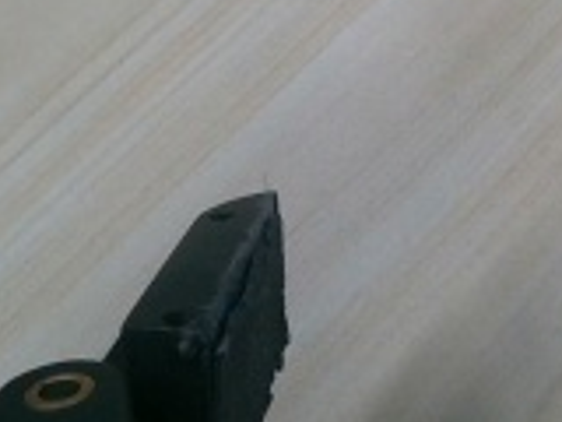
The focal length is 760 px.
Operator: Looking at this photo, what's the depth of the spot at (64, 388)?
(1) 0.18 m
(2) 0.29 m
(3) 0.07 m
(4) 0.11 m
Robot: 3
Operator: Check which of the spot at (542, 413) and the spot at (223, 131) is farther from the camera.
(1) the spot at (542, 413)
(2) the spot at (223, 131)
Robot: 2
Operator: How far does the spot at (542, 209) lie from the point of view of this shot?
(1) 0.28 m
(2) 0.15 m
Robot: 2
